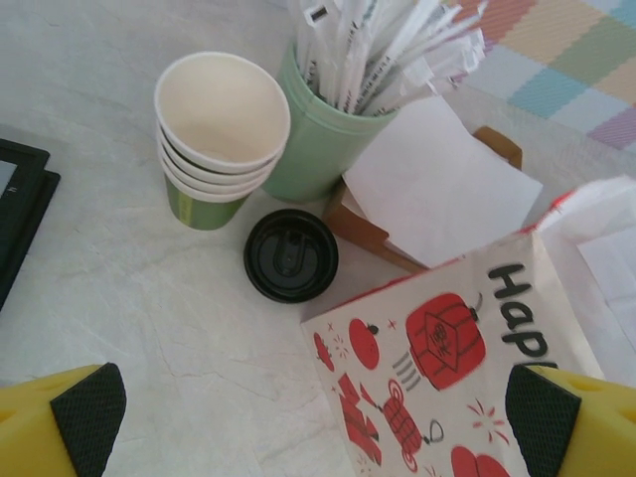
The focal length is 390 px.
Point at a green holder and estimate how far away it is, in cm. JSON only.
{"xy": [313, 149], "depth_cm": 33.3}
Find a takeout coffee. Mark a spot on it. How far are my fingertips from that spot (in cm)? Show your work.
Where the fingertips would meet: pixel (315, 387), depth ~ 9.3 cm
Takeout coffee: pixel (290, 254), depth ~ 38.6 cm
Forward = object depth - fingertip depth = 38.6 - 9.3 = 29.3 cm
Right of the fingertips ~ -2.2 cm
Down from the fingertips ~ -2.0 cm
Total distance = sqrt(forward**2 + right**2 + down**2) = sqrt(29.3**2 + (-2.2)**2 + (-2.0)**2) = 29.5 cm
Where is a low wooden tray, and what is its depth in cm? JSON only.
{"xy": [363, 234], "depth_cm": 41.0}
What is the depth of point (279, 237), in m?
0.384
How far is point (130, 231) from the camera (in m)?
0.358
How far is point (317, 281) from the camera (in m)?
0.378
